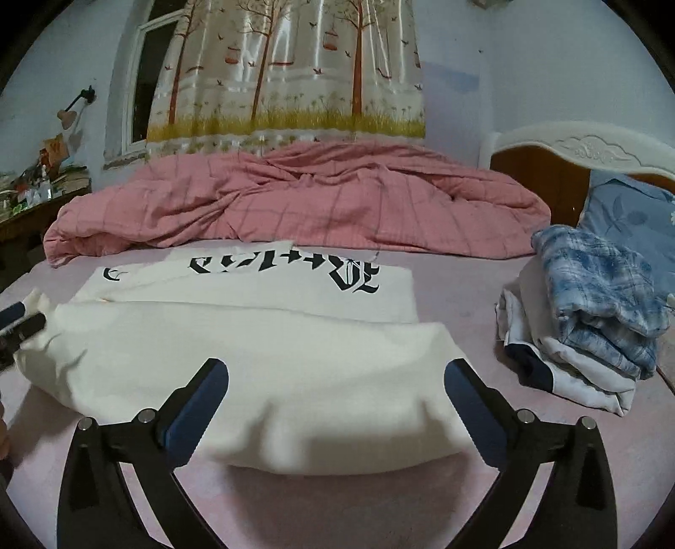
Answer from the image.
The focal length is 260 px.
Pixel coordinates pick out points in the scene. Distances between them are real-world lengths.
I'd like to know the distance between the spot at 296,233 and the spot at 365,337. ~37.2 cm
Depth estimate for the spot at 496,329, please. ~31.0 cm
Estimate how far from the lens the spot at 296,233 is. ~55.7 cm
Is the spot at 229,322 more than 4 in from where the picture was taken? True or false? True
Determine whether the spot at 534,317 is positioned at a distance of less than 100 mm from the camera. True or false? False
